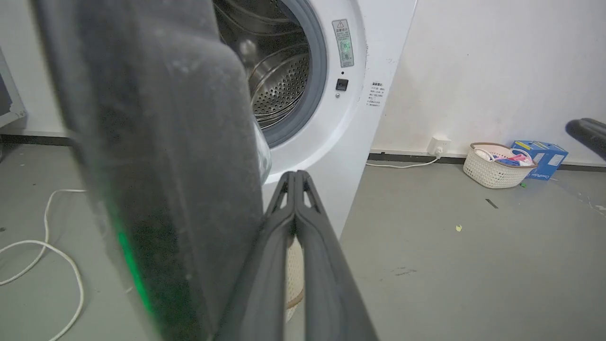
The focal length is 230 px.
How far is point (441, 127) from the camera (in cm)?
116.5
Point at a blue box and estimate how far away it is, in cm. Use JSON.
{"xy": [540, 151], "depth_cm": 117.4}
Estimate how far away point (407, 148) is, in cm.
120.6
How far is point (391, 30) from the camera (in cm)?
39.8
